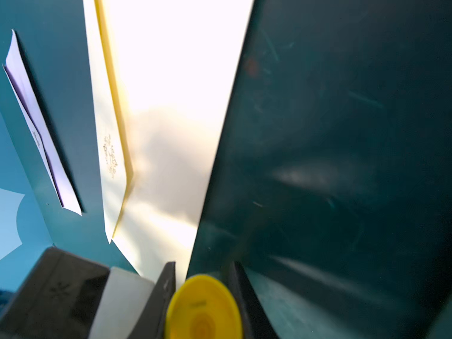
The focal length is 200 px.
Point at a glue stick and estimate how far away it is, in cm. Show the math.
Location: (203, 316)
Opposite edges: (167, 313), (239, 313)
Size in the image = 239 - 167 = 72 px
Real size ≈ 2.5 cm
Distance = focal length * real size / size in the image = 200 * 2.5 / 72 = 6.9 cm
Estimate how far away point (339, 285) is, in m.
0.074
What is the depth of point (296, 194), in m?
0.074
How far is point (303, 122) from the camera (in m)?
0.066
